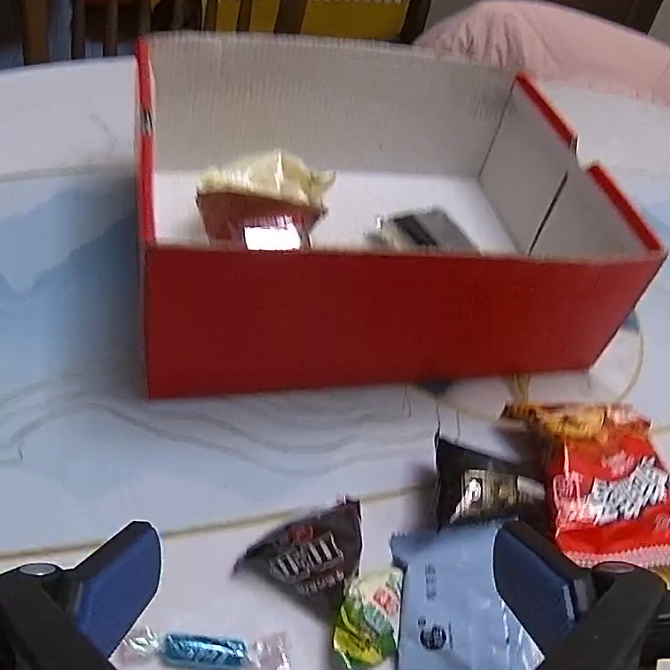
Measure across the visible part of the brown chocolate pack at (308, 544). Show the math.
Real size ≈ 3.9 cm
Edge pixels: (276, 527), (358, 570)
Size in pixels = √((358 - 276)² + (570 - 527)²) = 93 px
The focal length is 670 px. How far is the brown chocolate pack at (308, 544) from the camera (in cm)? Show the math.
Depth = focal length × real size / size in pixels = 670 × 3.9 / 93 = 28.1 cm
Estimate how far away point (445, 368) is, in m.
0.373
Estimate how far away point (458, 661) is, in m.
0.261
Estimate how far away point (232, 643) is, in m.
0.259
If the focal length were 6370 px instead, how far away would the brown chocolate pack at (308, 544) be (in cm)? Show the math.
Depth = focal length × real size / size in pixels = 6370 × 3.9 / 93 = 267.1 cm
